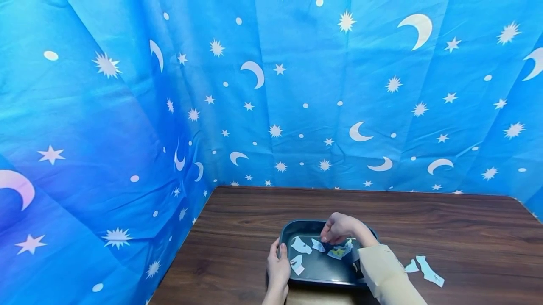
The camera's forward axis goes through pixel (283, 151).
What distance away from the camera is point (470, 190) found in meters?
0.65

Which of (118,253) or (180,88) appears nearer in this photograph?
(118,253)

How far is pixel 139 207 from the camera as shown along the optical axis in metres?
0.41

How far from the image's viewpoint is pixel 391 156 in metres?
0.61

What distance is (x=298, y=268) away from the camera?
0.53 m

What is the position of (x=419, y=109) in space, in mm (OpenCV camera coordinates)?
(343, -118, 526)

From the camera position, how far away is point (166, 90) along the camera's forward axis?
481 mm

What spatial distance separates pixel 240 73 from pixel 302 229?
50.5 centimetres

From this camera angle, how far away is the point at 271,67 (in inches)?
20.17

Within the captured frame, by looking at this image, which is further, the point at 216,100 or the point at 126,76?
the point at 216,100

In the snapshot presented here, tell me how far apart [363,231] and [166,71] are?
0.58 m

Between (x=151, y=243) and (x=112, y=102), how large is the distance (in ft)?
1.07

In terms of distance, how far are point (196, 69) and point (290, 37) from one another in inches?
10.42

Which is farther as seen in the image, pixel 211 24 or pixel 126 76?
pixel 211 24

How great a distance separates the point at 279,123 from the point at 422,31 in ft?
1.29

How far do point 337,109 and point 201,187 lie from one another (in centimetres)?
52.5

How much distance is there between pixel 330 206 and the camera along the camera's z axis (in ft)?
2.21

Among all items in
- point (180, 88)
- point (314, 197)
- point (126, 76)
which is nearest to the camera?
point (126, 76)

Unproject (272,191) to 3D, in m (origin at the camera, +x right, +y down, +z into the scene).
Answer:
(-0.038, 0.166, 0.776)

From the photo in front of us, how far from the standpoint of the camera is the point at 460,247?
532mm

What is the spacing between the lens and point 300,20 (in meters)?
0.44

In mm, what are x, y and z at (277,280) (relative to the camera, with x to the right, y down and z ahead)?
(-10, 291, 425)

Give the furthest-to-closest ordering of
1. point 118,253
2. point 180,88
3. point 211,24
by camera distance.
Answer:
point 180,88 → point 211,24 → point 118,253
